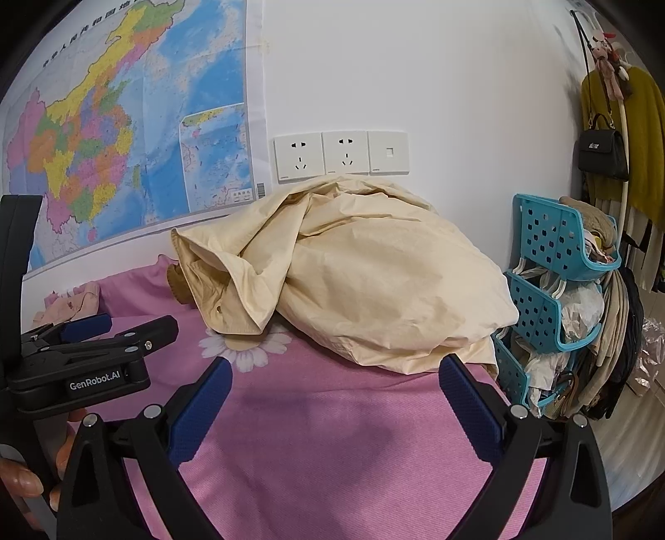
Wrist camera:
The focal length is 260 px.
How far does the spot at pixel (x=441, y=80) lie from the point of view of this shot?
0.382 metres
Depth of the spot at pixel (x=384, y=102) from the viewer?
0.406 metres
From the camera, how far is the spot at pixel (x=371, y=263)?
0.249 metres
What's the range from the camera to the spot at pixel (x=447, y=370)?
0.100 metres
